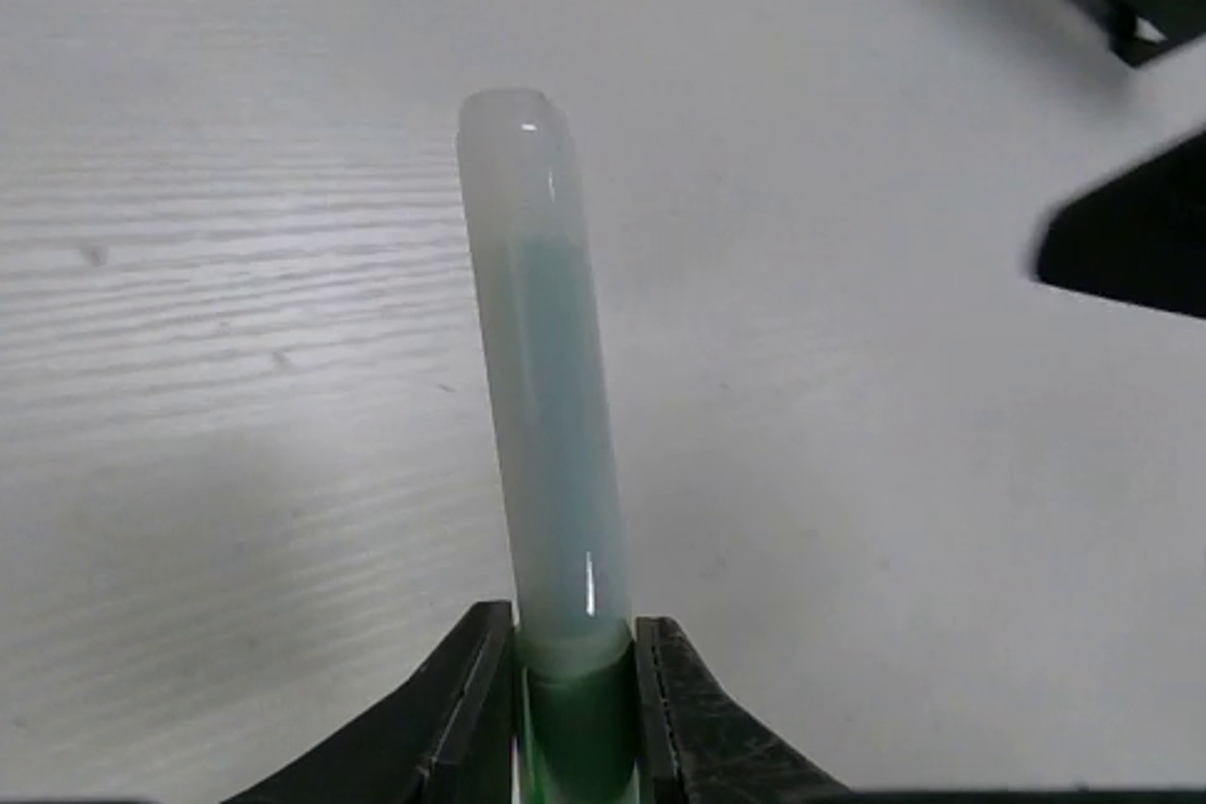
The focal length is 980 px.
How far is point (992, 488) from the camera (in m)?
0.352
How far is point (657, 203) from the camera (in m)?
0.278
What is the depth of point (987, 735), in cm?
33.8
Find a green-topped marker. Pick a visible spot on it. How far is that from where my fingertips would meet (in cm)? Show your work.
Where the fingertips would meet: pixel (578, 632), depth ≈ 14.9 cm
Green-topped marker: pixel (518, 161), depth ≈ 12.7 cm
Forward = object depth − fingertip depth = 12.7 − 14.9 = -2.2 cm
Right of the fingertips ≈ -0.7 cm
Down from the fingertips ≈ -6.4 cm
Straight-line distance = √(forward² + right² + down²) = √((-2.2)² + (-0.7)² + (-6.4)²) = 6.8 cm
